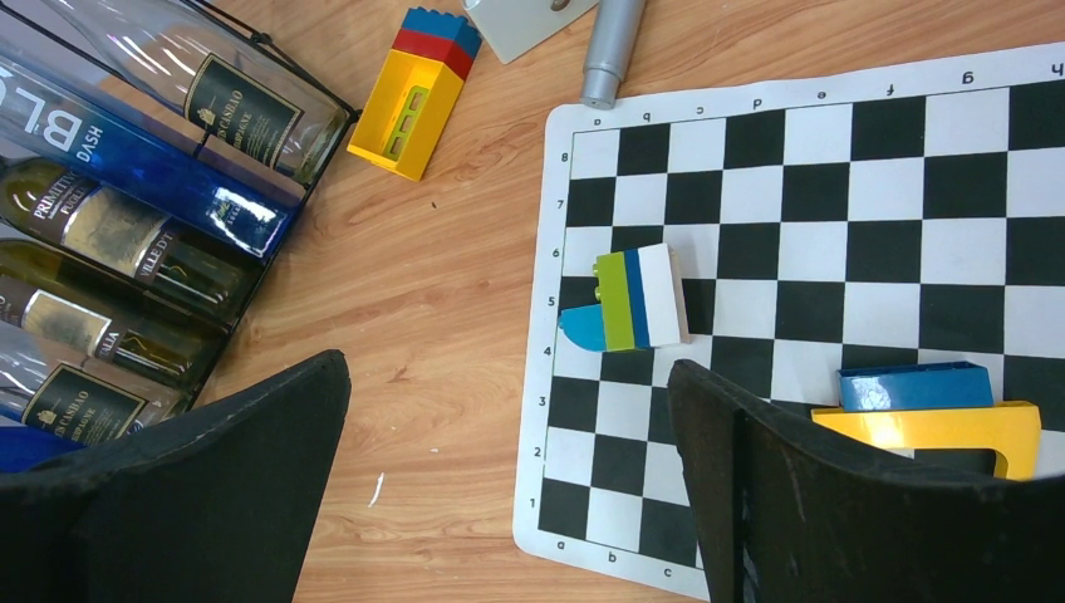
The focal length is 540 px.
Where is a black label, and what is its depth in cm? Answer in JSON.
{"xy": [234, 107], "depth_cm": 43.6}
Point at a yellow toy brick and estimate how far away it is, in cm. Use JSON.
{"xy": [412, 101], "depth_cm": 48.8}
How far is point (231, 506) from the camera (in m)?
0.09
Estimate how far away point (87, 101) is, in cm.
43.0
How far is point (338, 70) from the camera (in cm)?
54.1
